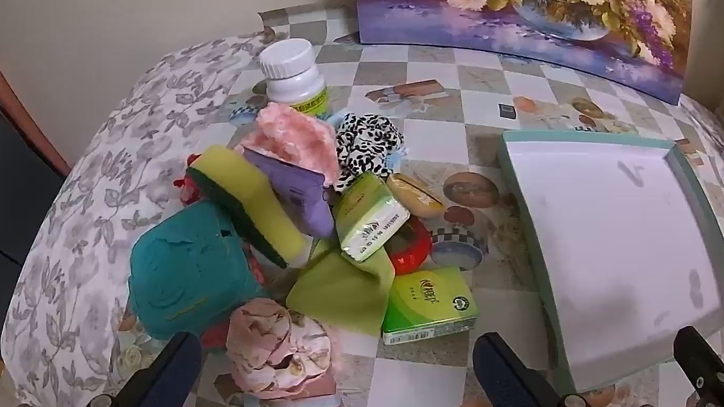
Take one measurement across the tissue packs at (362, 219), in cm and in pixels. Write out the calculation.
Physical size ≈ 4.8 cm
Edge pixels: (339, 243), (391, 190)
Size in the image = sqrt((391 - 339)^2 + (243 - 190)^2) = 74 px
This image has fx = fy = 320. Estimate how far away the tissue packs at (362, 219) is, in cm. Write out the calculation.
Distance from the camera = focal length * physical size / size in the image = 320 * 4.8 / 74 = 20.8 cm
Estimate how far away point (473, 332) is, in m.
0.214
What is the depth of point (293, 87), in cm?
26.9
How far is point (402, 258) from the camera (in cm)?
21.5
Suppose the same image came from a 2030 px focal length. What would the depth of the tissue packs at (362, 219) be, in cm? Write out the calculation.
Distance from the camera = focal length * physical size / size in the image = 2030 * 4.8 / 74 = 131.7 cm
